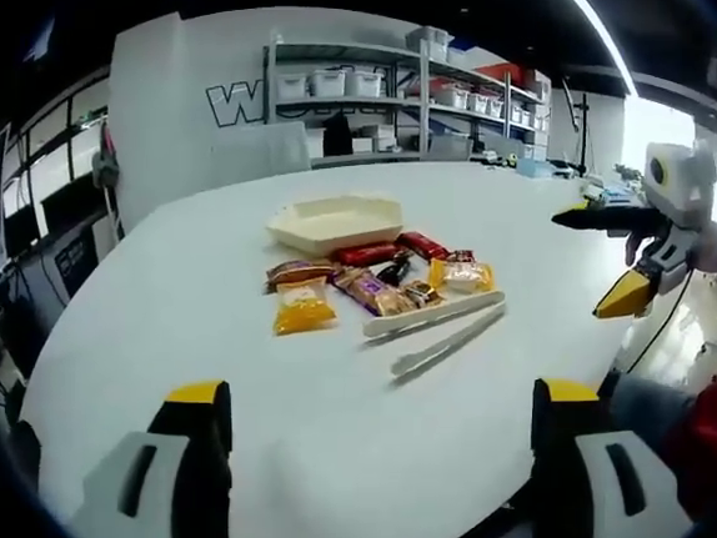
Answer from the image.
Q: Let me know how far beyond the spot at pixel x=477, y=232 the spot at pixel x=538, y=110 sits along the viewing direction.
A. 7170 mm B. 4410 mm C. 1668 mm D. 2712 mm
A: D.
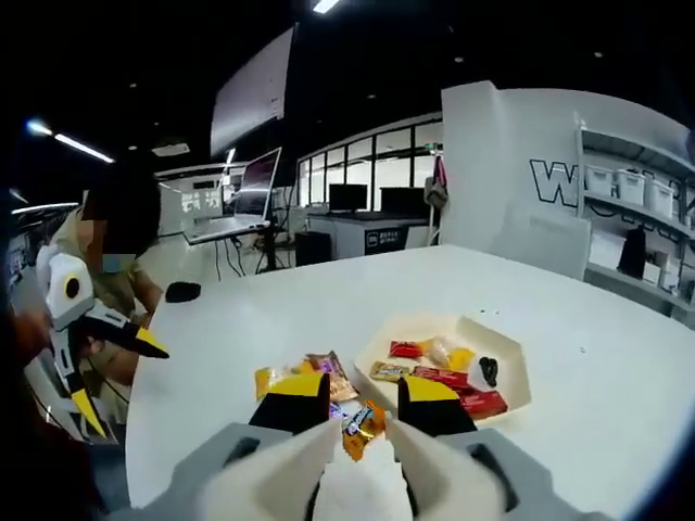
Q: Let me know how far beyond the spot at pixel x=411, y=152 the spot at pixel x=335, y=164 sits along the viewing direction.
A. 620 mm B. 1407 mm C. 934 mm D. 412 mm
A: B.
